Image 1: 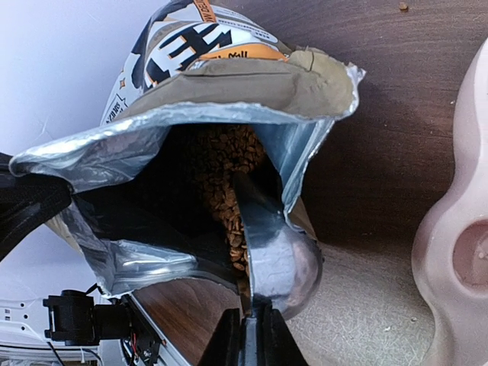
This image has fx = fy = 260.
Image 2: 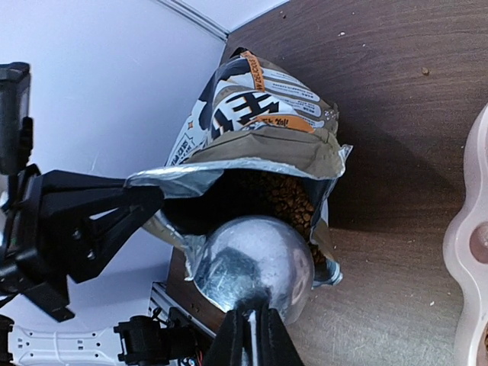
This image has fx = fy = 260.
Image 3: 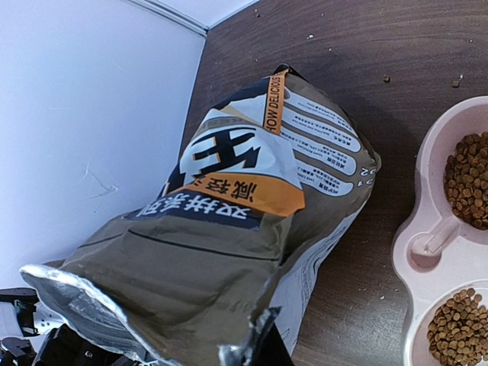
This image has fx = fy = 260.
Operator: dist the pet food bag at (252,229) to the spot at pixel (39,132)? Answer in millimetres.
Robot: 604 millimeters
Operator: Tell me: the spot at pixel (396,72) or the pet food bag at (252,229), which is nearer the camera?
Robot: the pet food bag at (252,229)
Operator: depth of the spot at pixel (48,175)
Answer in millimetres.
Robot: 467 millimeters
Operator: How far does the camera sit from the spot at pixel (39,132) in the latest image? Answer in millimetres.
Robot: 443 millimeters
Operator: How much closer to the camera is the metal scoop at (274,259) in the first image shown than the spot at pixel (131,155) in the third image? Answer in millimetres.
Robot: 508 millimeters
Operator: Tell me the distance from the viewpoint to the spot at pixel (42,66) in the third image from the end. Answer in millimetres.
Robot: 383 millimeters
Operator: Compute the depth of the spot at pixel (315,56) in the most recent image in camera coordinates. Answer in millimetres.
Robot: 366 millimeters
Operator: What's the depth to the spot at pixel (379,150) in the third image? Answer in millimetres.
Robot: 277 millimeters
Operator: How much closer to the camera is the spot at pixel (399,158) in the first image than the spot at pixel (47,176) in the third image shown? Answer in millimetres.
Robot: 305 millimeters
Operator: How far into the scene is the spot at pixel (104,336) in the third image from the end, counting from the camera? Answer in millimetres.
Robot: 322 millimeters
